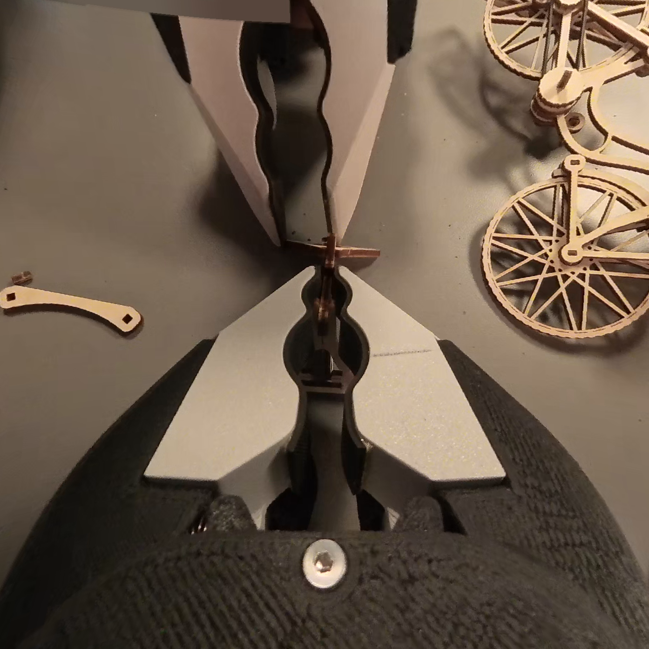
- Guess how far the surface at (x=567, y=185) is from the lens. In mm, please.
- Its depth is about 150 mm.
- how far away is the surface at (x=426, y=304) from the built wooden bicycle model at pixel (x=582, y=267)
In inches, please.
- Roughly 2.5 in.
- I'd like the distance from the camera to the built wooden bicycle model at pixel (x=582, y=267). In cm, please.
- I'd estimate 14.7 cm.
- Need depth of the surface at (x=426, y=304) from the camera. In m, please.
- 0.155 m, roughly.
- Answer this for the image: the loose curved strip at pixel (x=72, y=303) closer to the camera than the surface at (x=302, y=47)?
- Yes.
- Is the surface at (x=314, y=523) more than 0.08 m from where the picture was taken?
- Yes.
